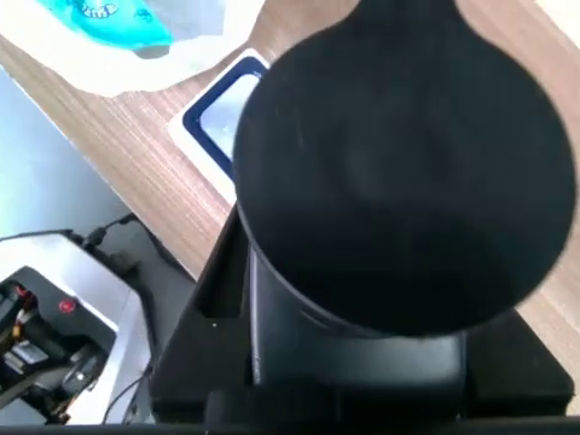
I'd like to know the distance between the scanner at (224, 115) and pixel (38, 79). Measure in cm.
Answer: 21.9 cm.
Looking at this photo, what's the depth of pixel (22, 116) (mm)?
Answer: 1151 mm.
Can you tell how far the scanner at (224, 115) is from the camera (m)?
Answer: 0.356 m.
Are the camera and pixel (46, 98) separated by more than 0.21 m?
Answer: Yes.
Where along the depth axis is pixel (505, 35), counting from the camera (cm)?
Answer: 42.5 cm.
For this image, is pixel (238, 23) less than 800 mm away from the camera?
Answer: Yes.
